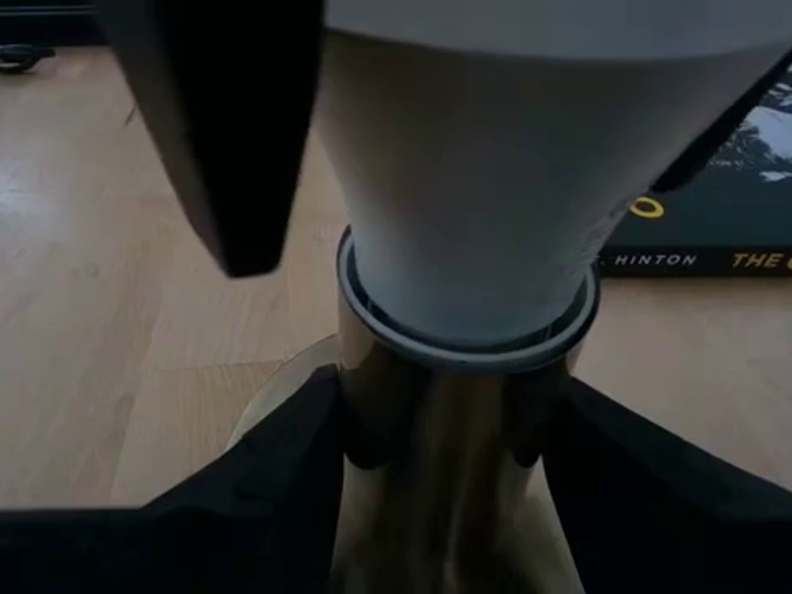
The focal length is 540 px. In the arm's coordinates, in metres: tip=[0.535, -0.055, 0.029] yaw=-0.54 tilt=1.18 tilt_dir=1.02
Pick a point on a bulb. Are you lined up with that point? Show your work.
Bulb: at (464, 182)
Spot straight below the gripper: (431, 474)
Gap right in the picture ≈ -0.004 m
Gap up in the picture ≈ -0.022 m (as if seen from straight overhead; perspective puts the point's pixel above the landing spot)
Picture right, in the arm's axes = (cos(yaw), sin(yaw)) = (cos(-0.54), sin(-0.54)) = (0.858, -0.514)
Picture up, in the arm's axes = (-sin(yaw), cos(yaw)) = (0.514, 0.858)
Move = gap right × picture right + gap up × picture up = -0.004 × (0.858, -0.514) + (-0.022) × (0.514, 0.858) = (-0.015, -0.017) m
Target = tip + move = (0.535, -0.055) + (-0.015, -0.017) = (0.520, -0.072) m
Distance to move = √((-0.015)² + (-0.017)²) = 0.023 m
Lined up (within 0.02 m)? 0.023 ≥ 0.02, so no
